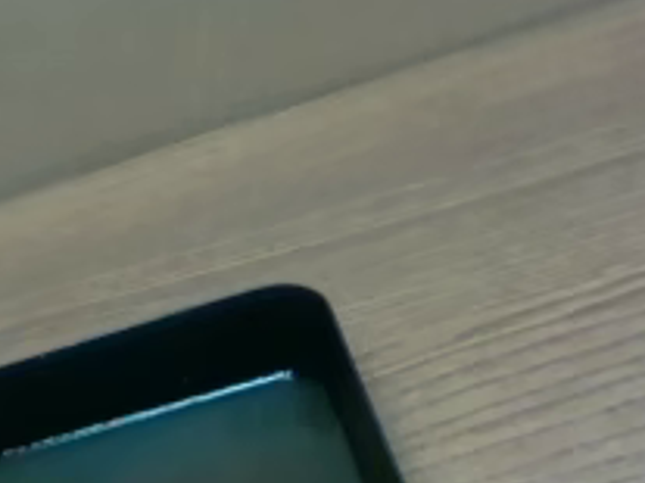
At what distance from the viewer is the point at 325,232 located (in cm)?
48.9

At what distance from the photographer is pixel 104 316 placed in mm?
468

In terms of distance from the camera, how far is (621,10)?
62.1cm

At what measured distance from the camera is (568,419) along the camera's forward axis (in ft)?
1.163

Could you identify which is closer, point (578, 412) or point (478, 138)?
point (578, 412)

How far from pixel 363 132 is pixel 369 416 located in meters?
0.272

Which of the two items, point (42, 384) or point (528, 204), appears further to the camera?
point (528, 204)

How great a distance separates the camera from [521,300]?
412 millimetres

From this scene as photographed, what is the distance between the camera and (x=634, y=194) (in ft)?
1.506

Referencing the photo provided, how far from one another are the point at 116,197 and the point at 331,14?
0.538 ft

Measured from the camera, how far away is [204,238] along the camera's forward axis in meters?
0.511

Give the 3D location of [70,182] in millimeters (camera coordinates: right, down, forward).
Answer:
(-154, -37, 608)

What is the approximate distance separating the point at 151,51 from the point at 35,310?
18.6cm

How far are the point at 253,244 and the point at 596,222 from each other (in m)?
0.148

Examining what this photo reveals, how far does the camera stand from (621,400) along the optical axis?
357 millimetres

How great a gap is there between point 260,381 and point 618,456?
0.125 m

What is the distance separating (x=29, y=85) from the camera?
0.588m

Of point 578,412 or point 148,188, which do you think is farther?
point 148,188

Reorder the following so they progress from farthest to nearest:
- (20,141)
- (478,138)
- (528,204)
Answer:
(20,141) → (478,138) → (528,204)

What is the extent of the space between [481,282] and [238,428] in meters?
0.119

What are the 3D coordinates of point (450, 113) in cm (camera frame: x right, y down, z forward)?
(6.2, -6.6, 56.2)

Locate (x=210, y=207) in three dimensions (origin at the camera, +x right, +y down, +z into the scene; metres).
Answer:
(-0.060, -0.018, 0.537)

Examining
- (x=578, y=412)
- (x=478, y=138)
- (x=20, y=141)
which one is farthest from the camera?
(x=20, y=141)
